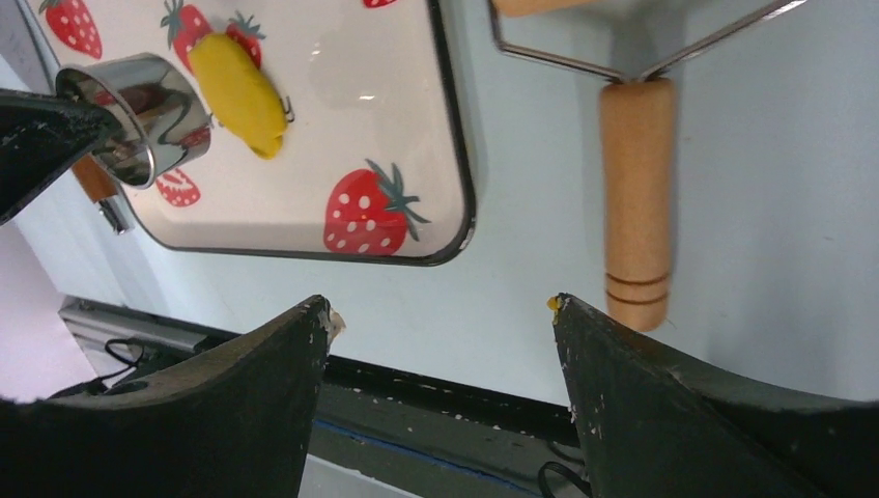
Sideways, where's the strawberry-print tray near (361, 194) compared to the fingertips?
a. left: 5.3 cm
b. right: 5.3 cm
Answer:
a
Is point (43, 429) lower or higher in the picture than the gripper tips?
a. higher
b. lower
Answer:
b
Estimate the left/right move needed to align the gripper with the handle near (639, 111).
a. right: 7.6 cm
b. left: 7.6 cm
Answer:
a
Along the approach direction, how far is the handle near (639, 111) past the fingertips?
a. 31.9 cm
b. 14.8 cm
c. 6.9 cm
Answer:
c
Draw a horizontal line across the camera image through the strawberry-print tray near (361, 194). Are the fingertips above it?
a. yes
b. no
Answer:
b
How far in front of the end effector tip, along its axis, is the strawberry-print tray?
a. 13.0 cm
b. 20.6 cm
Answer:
a
